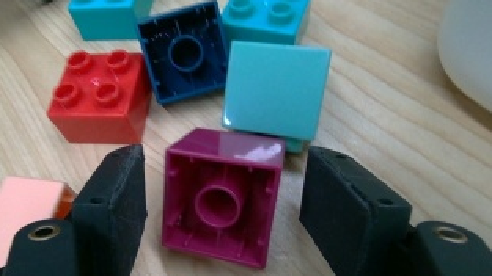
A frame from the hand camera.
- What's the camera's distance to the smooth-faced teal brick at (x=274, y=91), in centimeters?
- 11.0 centimeters
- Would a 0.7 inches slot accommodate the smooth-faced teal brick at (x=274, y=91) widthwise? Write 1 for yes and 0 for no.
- 0
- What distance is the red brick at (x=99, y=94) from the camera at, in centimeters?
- 12.3 centimeters
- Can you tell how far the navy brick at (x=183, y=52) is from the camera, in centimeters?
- 13.6 centimeters
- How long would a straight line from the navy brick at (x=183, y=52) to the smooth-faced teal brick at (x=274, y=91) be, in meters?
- 0.045 meters
